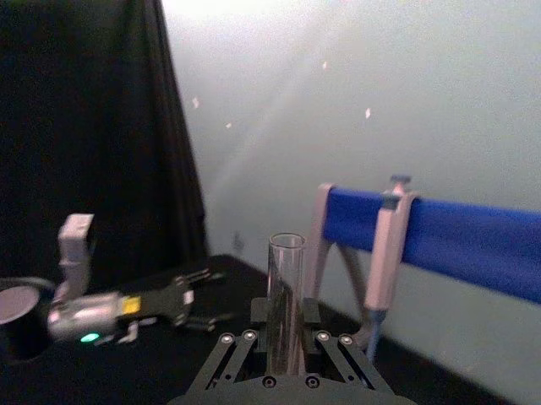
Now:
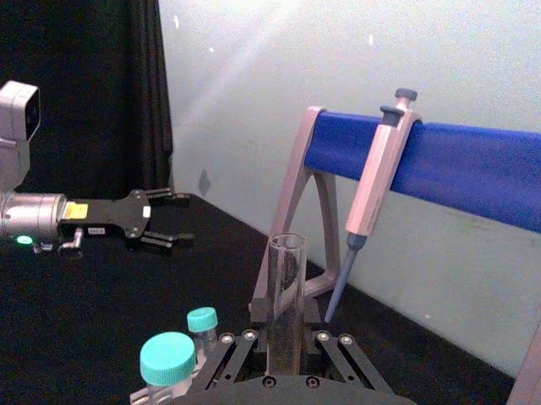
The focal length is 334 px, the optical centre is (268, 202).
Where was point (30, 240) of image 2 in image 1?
[94, 337]
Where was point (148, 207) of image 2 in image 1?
[190, 292]
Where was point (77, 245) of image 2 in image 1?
[133, 337]
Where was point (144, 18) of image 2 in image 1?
[168, 104]
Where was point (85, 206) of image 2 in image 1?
[138, 299]
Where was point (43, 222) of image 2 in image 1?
[104, 319]
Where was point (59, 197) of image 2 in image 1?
[116, 294]
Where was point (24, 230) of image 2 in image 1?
[88, 329]
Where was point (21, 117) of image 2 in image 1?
[83, 243]
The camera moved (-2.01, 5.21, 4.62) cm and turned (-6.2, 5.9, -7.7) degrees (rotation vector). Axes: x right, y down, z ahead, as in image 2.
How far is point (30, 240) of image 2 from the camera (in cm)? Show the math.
In image 1: (94, 337)
Lens distortion: small
Corrected for the turn = (94, 337) rotated by (6.2, -5.9, 7.7) degrees = (40, 277)
Disparity in y = 277 - 240 = 37 px
Pixels from centre = 277 - 202 = 75 px
Depth = (focal length * move down - pixels from centre * move ahead) / disparity = (334 * 5.21 - 75 * 4.62) / 37 = (1740.14 - 346.5) / 37 = 1393.64 / 37 = 37.7 cm
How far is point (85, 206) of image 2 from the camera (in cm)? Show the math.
In image 1: (138, 299)
Lens distortion: small
Corrected for the turn = (138, 299) rotated by (6.2, -5.9, 7.7) degrees = (90, 244)
Disparity in y = 244 - 206 = 38 px
Pixels from centre = 244 - 202 = 42 px
Depth = (focal length * move down - pixels from centre * move ahead) / disparity = (334 * 5.21 - 42 * 4.62) / 38 = (1740.14 - 194.04) / 38 = 1546.1 / 38 = 40.7 cm
